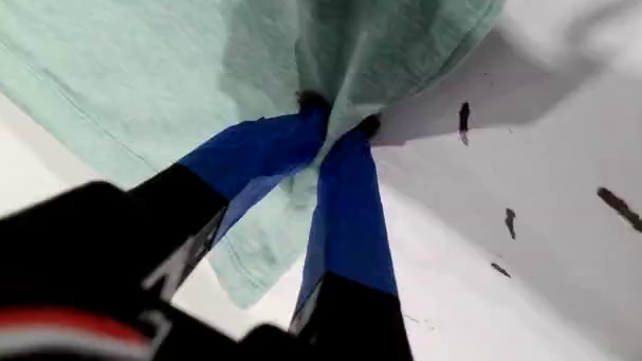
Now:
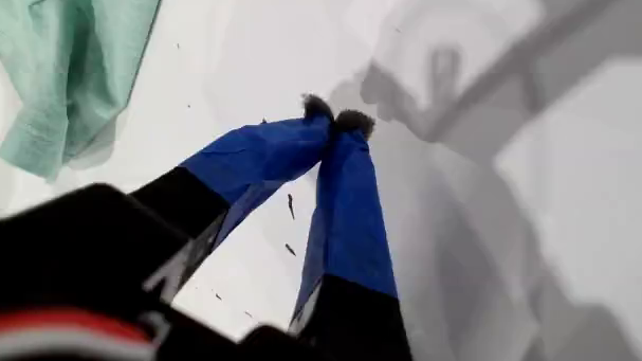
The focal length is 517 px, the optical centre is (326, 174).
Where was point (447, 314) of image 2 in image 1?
out of view
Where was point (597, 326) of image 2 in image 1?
out of view
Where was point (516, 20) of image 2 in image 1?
out of view
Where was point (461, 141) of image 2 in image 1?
out of view
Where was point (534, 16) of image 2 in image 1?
out of view
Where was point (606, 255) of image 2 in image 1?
out of view
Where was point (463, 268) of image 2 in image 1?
out of view
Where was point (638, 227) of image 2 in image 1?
out of view
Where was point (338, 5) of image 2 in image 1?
out of view
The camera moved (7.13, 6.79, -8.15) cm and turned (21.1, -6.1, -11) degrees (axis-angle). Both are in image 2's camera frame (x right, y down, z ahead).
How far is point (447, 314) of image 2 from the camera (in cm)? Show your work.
In image 1: out of view, so can't triangulate
Depth by eye ≈ 17.0 cm
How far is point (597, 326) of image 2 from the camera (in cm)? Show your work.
In image 1: out of view, so can't triangulate
Depth by eye ≈ 14.3 cm
